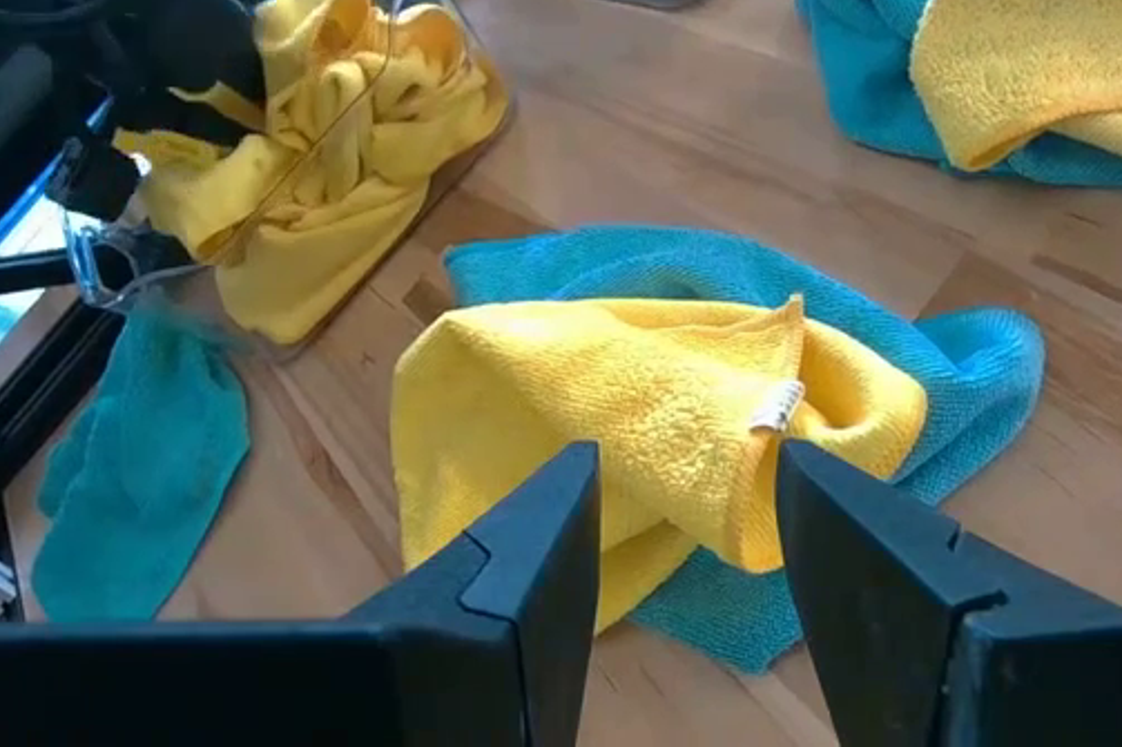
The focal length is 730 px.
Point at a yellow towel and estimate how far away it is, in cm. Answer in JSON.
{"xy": [652, 377], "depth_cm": 24.6}
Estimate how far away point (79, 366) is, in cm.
54.2
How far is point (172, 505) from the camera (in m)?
0.424
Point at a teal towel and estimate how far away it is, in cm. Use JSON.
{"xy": [969, 353], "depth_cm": 23.9}
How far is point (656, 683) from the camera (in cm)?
26.6
